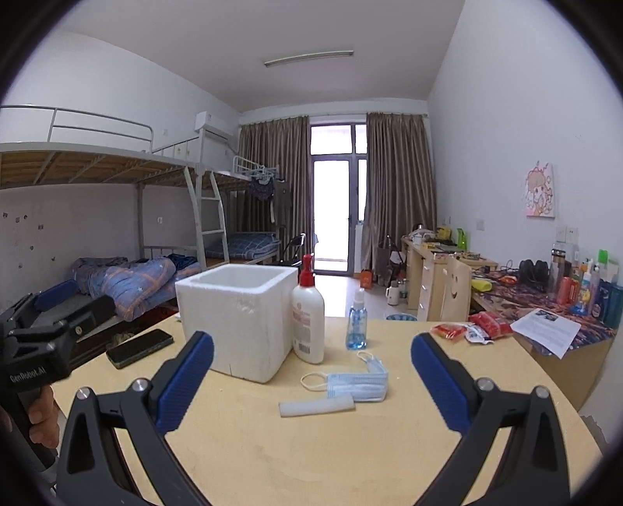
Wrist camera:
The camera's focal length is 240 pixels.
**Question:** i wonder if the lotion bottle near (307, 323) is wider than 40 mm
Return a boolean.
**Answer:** True

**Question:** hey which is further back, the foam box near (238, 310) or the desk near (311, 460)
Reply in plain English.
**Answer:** The foam box, by depth.

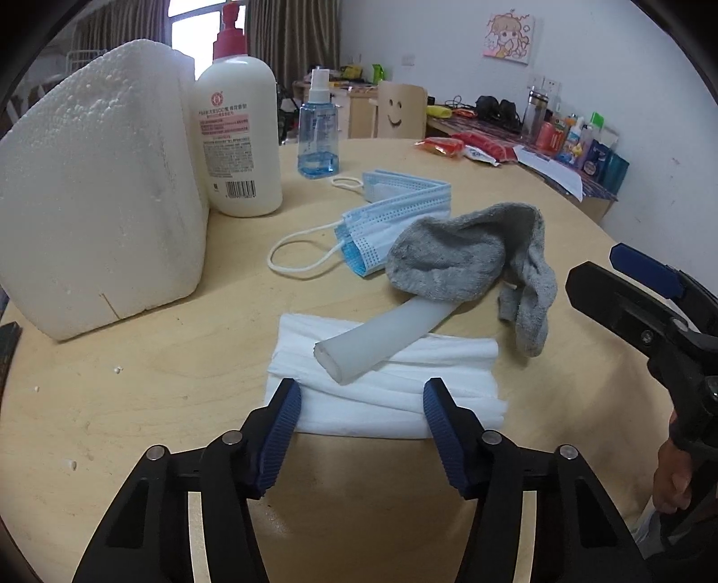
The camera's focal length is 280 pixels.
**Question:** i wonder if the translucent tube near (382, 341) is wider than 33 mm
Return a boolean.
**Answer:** False

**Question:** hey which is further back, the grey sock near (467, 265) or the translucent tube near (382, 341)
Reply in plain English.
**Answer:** The grey sock, by depth.

